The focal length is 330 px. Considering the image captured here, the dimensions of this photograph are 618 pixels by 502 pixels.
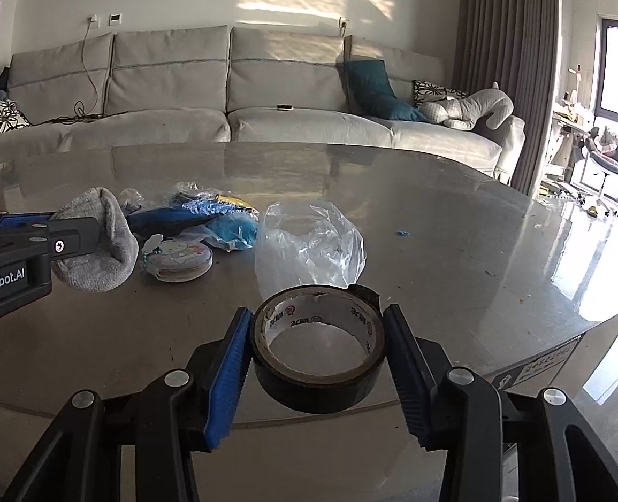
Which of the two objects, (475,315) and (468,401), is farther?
(475,315)

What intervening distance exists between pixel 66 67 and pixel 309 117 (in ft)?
4.95

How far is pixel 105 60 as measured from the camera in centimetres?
138.7

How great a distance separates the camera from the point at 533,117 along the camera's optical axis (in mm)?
1607

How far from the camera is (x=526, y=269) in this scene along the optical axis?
0.968ft

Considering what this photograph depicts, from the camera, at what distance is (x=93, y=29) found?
4.671 ft

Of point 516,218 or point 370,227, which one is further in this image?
point 516,218

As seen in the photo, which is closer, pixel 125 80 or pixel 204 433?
pixel 204 433

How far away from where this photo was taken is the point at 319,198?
42.3 cm

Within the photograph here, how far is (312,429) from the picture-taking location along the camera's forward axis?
15.6 centimetres

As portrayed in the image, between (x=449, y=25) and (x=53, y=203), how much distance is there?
2834mm

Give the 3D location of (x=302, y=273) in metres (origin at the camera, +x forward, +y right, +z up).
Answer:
(0.200, -0.004, -0.014)

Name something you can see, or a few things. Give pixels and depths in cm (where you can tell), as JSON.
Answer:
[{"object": "small round cartoon tin", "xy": [178, 261], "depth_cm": 23.2}, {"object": "cloth", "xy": [98, 274], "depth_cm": 13.6}, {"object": "crumpled clear plastic bag", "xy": [307, 247]}]

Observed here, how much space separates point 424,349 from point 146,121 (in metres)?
1.38

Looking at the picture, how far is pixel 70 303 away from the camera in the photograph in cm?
19.4

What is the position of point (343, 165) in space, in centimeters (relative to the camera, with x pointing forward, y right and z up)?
(59.3, 6.4, 15.7)

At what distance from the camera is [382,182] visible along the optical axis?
0.52m

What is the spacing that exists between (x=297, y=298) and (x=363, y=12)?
246.6cm
